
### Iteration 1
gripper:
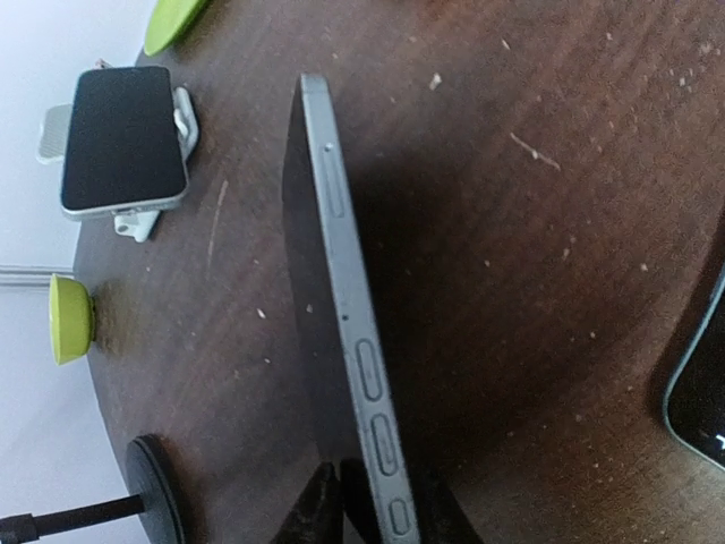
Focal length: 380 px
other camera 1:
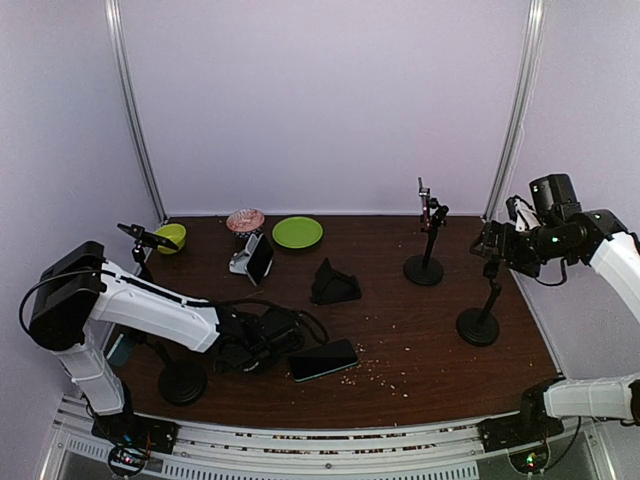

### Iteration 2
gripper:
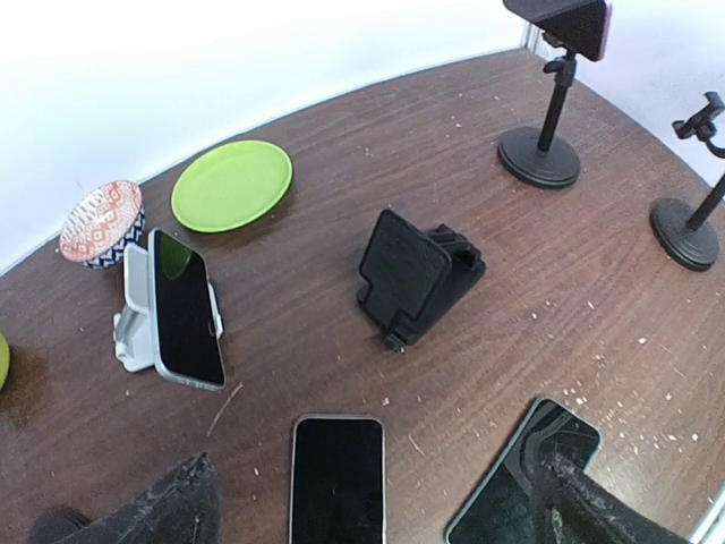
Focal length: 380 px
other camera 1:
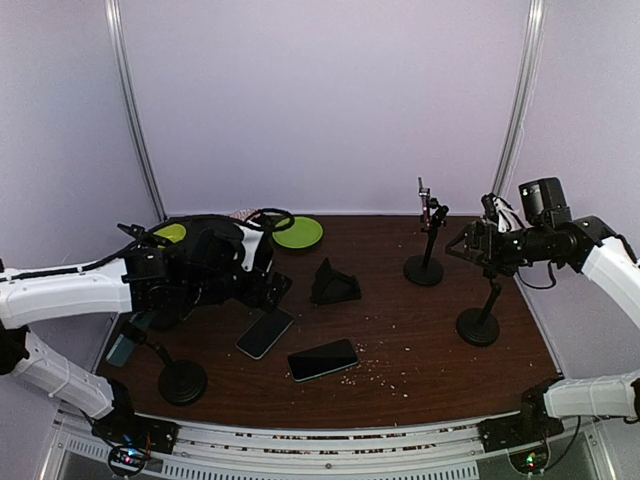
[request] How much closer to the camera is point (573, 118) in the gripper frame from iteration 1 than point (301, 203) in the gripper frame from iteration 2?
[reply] 32.6 cm
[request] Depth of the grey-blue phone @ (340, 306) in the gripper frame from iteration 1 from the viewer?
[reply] about 7.0 cm
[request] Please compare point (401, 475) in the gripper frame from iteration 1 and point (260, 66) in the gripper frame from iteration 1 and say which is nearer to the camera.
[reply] point (401, 475) in the gripper frame from iteration 1
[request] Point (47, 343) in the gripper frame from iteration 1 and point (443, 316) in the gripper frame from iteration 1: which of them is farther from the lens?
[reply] point (47, 343) in the gripper frame from iteration 1
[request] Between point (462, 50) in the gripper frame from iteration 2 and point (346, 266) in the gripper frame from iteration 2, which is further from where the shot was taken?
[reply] point (462, 50) in the gripper frame from iteration 2
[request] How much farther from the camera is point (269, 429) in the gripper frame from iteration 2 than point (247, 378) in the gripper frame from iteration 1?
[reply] 11.5 cm
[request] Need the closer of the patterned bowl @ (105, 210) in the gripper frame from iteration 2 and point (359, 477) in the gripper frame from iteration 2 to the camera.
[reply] point (359, 477) in the gripper frame from iteration 2
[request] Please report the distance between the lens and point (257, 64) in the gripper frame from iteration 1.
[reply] about 18.2 cm
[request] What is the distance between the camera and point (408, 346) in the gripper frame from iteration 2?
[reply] about 32.6 cm
